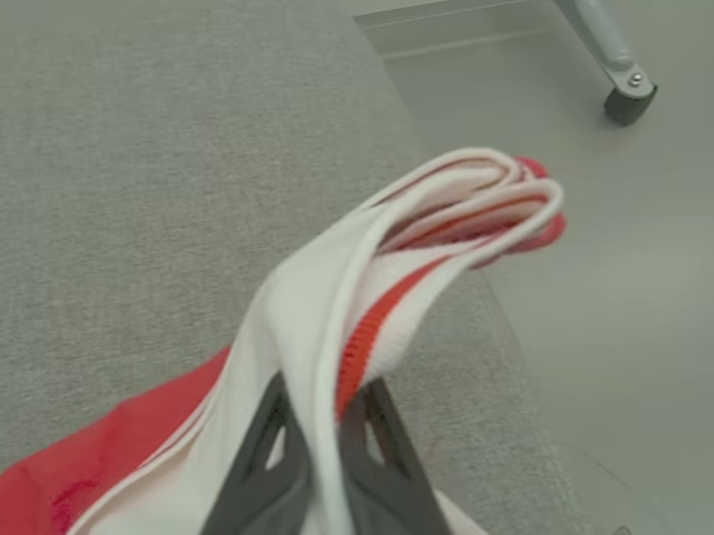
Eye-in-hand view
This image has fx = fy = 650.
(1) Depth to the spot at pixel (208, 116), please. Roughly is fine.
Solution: 32 cm
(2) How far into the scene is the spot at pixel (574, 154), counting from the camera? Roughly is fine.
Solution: 86 cm
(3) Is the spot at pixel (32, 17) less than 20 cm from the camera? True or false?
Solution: false
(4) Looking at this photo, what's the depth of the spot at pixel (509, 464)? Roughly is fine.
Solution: 23 cm
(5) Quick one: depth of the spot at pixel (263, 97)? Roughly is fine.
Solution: 33 cm
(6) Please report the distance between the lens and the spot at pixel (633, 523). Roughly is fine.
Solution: 60 cm
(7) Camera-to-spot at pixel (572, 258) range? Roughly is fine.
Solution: 78 cm
